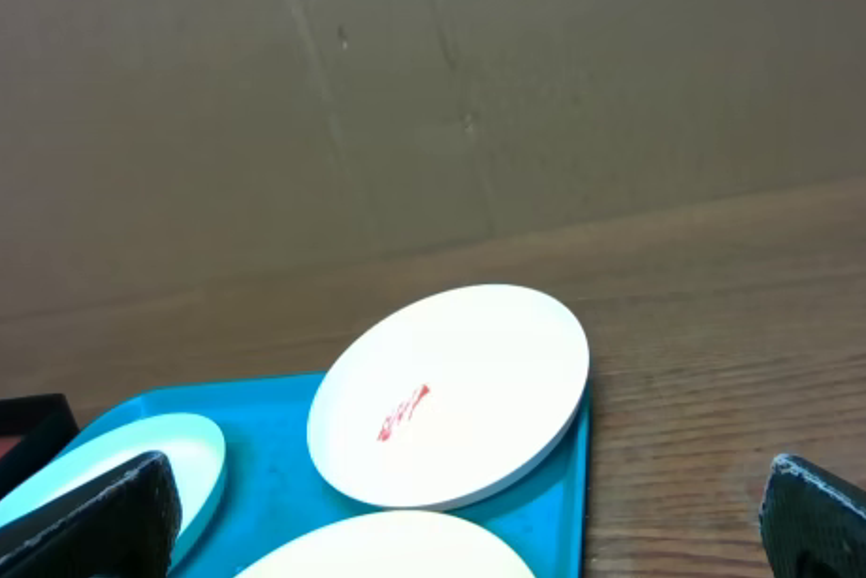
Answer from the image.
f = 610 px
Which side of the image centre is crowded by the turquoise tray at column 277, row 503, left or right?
left
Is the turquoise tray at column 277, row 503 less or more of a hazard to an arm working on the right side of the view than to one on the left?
less
